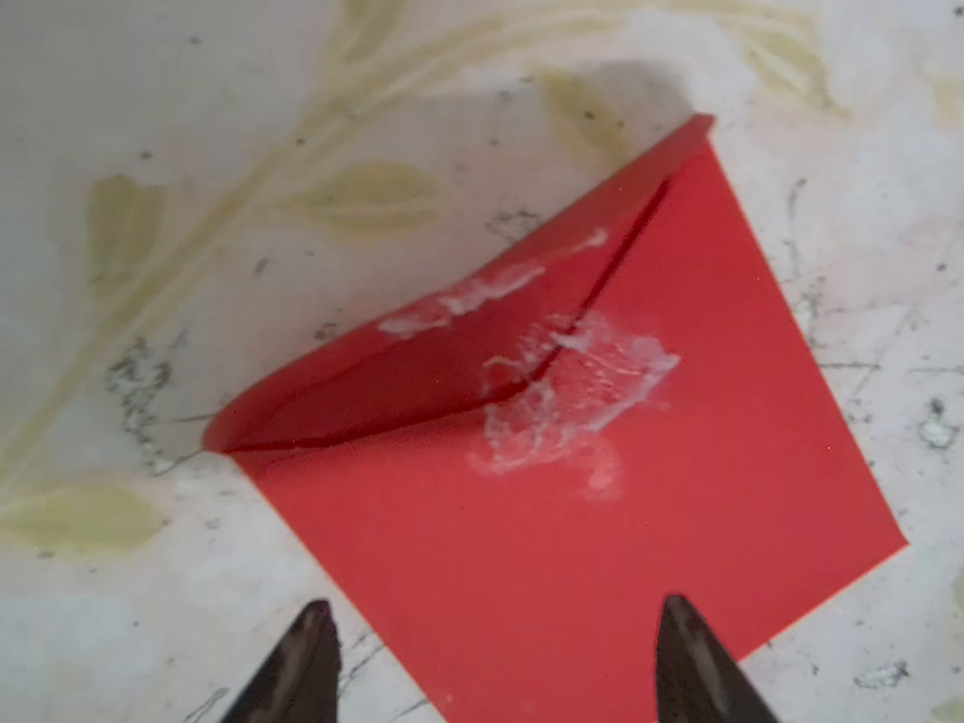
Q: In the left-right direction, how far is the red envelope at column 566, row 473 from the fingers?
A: 14 mm right
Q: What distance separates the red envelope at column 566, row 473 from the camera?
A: ~134 mm
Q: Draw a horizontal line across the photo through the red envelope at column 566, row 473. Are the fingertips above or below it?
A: below
